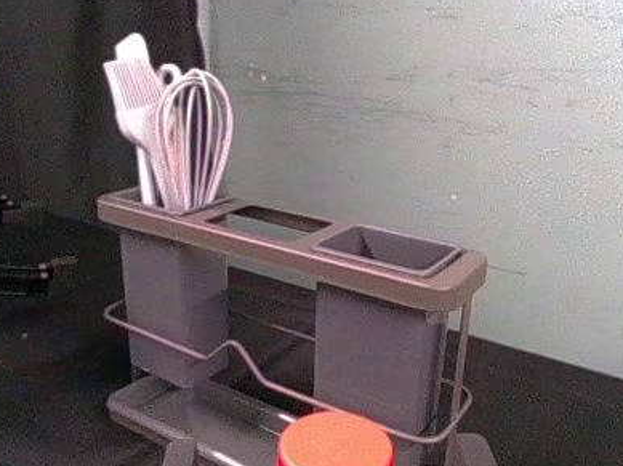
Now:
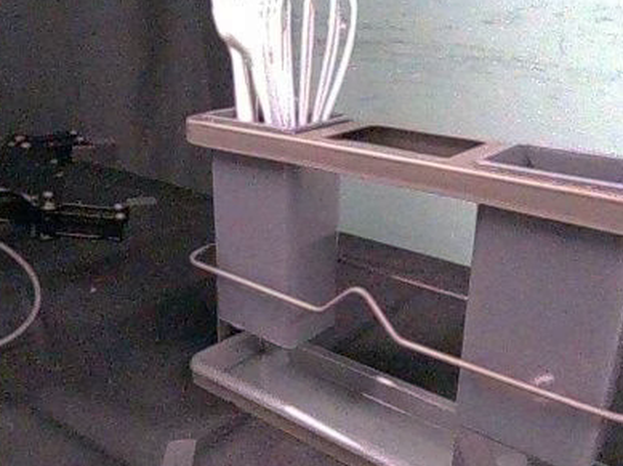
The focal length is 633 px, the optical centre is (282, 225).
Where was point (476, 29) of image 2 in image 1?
[379, 85]
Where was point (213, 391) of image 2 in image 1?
[126, 426]
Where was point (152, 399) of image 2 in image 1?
[73, 435]
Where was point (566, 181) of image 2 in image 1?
[372, 265]
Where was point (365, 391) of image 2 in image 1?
[257, 421]
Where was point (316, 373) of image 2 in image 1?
[215, 408]
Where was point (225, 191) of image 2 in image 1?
[131, 260]
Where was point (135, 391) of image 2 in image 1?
[58, 429]
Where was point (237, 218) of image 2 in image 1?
[141, 281]
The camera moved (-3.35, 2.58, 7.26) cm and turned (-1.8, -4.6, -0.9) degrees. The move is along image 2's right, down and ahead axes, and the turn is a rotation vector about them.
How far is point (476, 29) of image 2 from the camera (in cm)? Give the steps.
Match in image 1: (379, 85)
Lens distortion: small
With the camera's turn undone = (379, 85) rotated by (1.8, 4.6, 0.9) degrees = (435, 64)
Shift in x = 435 - 476 = -41 px
Pixels from centre = 435 - 282 = 153 px
Depth = (focal length * move right - pixels from centre * move ahead) / shift = (633 * (-3.35) - 153 * 7.26) / (-41) = (-2120.55 - 1110.78) / (-41) = -3231.33 / (-41) = 78.8 cm
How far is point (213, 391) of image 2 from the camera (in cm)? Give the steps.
Match in image 1: (126, 426)
Lens distortion: small
With the camera's turn undone = (126, 426) rotated by (1.8, 4.6, 0.9) degrees = (177, 399)
Shift in x = 177 - 213 = -36 px
Pixels from centre = 177 - 282 = -105 px
Depth = (focal length * move right - pixels from centre * move ahead) / shift = (633 * (-3.35) - (-105) * 7.26) / (-36) = (-2120.55 - (-762.3)) / (-36) = -1358.25 / (-36) = 37.7 cm
